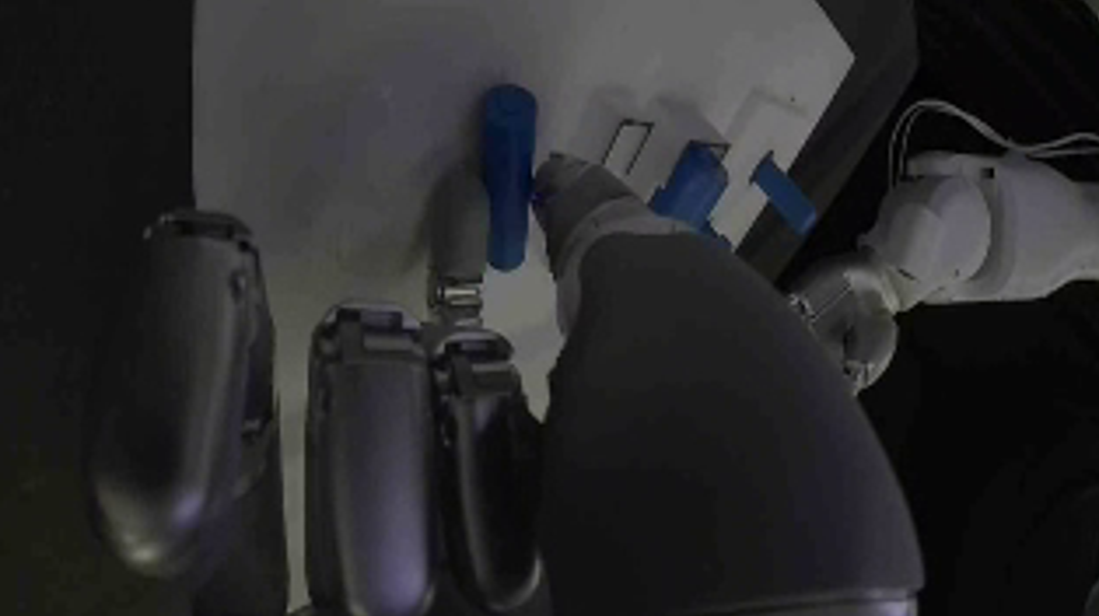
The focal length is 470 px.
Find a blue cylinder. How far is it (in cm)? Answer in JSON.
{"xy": [512, 117], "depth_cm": 11.4}
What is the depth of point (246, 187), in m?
0.090
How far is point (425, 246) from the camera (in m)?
0.138
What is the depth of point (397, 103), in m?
0.103
